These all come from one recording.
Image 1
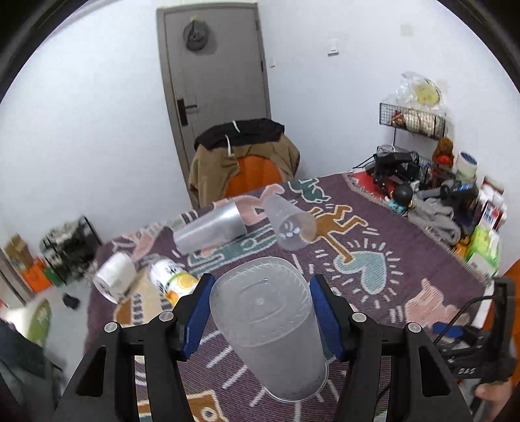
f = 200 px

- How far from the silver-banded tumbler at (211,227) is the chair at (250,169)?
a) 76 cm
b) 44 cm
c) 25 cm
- a
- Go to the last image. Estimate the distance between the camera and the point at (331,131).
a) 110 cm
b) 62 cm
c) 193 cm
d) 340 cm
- a
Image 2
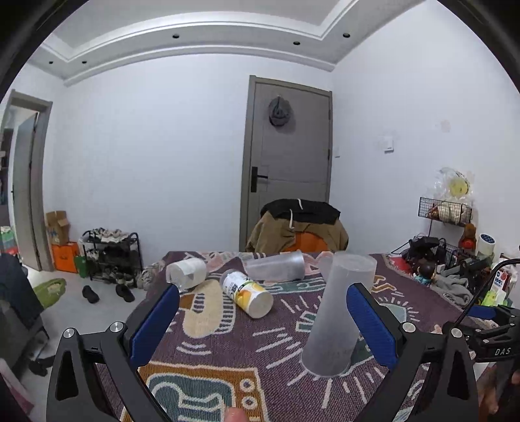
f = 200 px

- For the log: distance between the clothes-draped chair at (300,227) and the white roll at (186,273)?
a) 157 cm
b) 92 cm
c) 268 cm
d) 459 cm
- b
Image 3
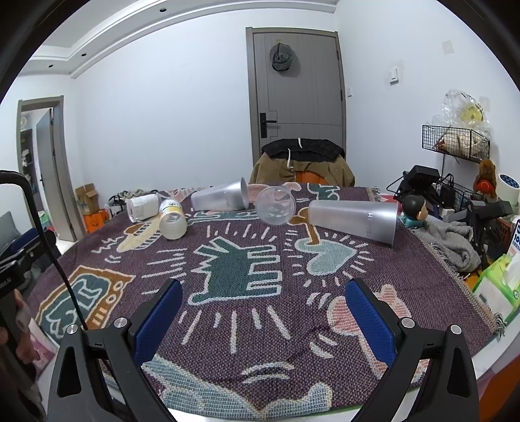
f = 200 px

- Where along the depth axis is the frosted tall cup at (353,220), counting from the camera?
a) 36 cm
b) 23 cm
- a
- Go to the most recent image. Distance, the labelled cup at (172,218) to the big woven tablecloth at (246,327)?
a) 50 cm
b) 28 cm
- b
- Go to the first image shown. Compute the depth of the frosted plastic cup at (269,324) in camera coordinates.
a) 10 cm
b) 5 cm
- a
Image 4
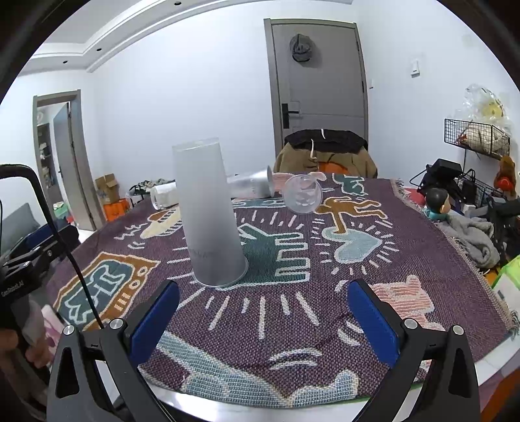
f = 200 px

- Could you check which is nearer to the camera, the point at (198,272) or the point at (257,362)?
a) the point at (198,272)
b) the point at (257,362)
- b
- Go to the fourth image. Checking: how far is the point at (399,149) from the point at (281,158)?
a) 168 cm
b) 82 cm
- b
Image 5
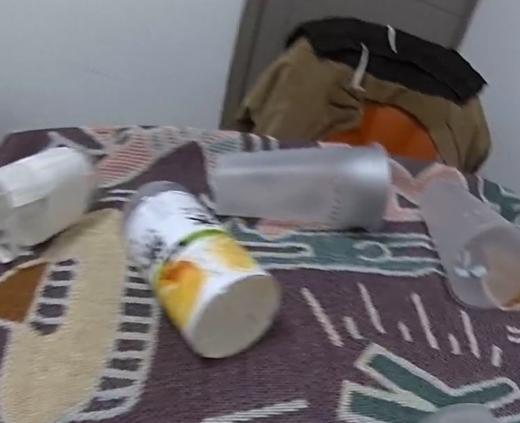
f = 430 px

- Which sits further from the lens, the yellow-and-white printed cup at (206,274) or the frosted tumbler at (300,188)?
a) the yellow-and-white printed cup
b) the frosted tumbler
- b
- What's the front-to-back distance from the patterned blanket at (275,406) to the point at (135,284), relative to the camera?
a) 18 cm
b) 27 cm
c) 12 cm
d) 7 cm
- d
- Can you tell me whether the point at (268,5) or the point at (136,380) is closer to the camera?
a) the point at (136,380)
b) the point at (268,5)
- a
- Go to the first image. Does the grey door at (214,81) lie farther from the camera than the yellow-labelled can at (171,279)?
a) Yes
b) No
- a
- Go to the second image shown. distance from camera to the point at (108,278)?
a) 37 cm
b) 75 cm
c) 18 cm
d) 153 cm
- d
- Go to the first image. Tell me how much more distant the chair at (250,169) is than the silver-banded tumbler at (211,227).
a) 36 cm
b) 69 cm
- b
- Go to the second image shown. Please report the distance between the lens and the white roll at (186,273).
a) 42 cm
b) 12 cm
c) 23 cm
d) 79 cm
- a
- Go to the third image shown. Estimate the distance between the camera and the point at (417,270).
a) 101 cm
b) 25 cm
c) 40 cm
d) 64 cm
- b
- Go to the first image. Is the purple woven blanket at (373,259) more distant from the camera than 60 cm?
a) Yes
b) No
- b
